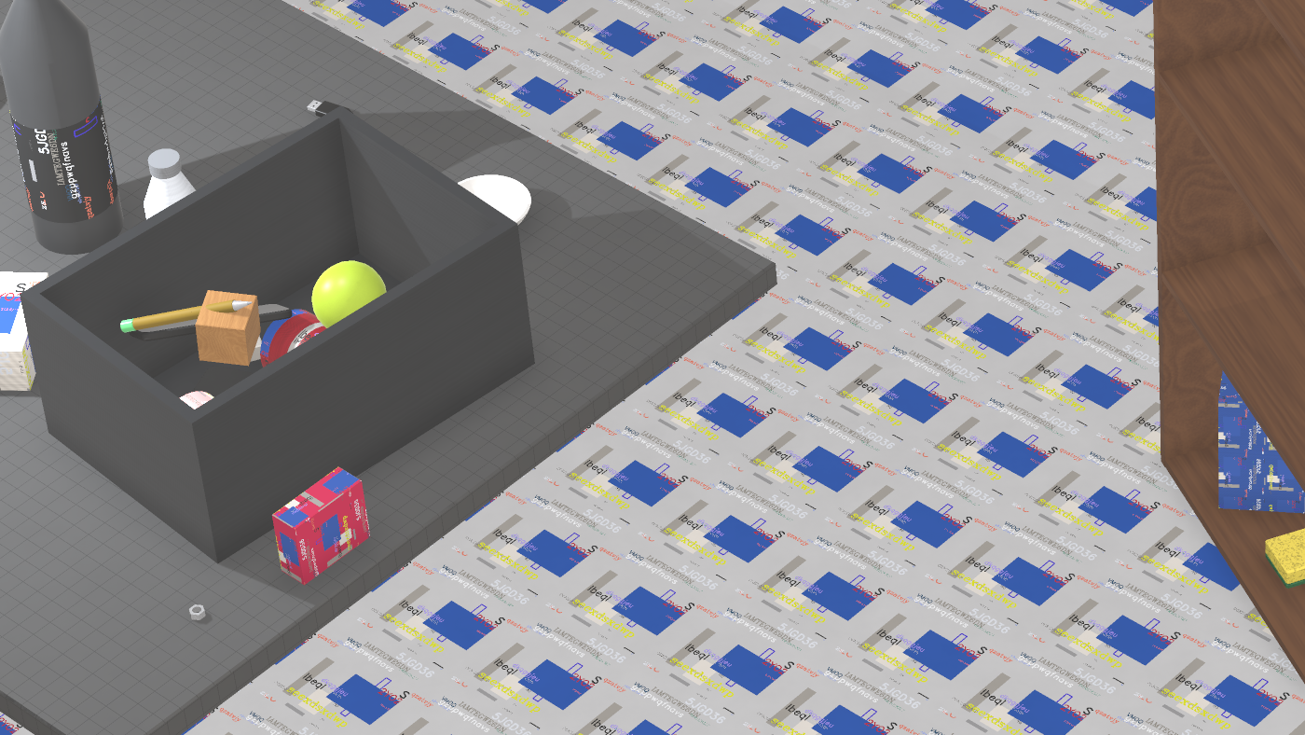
What's the range from the camera to the box at column 321, row 525? Use metres. Answer in a sentence. -> The camera is separated from the box at column 321, row 525 by 4.49 m.
Which is farther away in this picture, the marker at column 179, row 315 or pixel column 616, row 425? Answer in a sentence. -> Out of the marker at column 179, row 315 and pixel column 616, row 425, the one further from the camera is pixel column 616, row 425.
Could you check if the block at column 227, row 330 is closer to the camera than 3 m? (yes/no) -> no
is pixel column 492, row 518 nearer to camera compared to pixel column 491, row 331
(yes/no) -> no
Looking at this photo, what's the depth of pixel column 333, row 149? Use metres. Answer in a sentence. -> Pixel column 333, row 149 lies at roughly 4.77 m from the camera.
